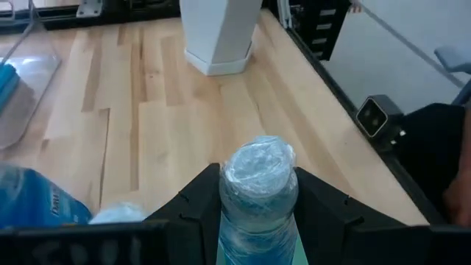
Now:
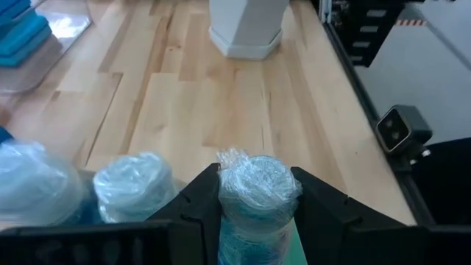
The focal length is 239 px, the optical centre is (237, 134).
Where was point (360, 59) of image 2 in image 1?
[321, 54]
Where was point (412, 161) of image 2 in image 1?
[393, 142]
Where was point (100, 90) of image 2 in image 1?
[91, 130]
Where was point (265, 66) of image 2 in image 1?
[245, 78]
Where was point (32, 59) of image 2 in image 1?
[6, 111]
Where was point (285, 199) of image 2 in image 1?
moved
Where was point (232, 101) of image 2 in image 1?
[223, 117]
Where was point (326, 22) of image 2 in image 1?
[288, 28]
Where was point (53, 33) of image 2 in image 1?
[21, 79]
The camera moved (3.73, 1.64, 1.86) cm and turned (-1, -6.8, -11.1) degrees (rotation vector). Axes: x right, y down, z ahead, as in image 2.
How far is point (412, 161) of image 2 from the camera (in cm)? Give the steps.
In image 1: (393, 142)
Lens distortion: small
Without the rotation = (393, 142) rotated by (1, 6.8, 11.1) degrees = (432, 174)
Parallax in x = 432 - 412 = 20 px
Pixels from centre = 432 - 237 = 195 px
Depth = (focal length * move right - pixels from centre * move ahead) / parallax = (239 * 3.73 - 195 * 1.86) / 20 = (891.47 - 362.7) / 20 = 528.77 / 20 = 26.4 cm
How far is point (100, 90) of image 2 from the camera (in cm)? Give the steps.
In image 1: (91, 130)
Lens distortion: small
Without the rotation = (91, 130) rotated by (1, 6.8, 11.1) degrees = (131, 102)
Parallax in x = 131 - 100 = 31 px
Pixels from centre = 131 - 237 = -106 px
Depth = (focal length * move right - pixels from centre * move ahead) / parallax = (239 * 3.73 - (-106) * 1.86) / 31 = (891.47 - (-197.16)) / 31 = 1088.63 / 31 = 35.1 cm
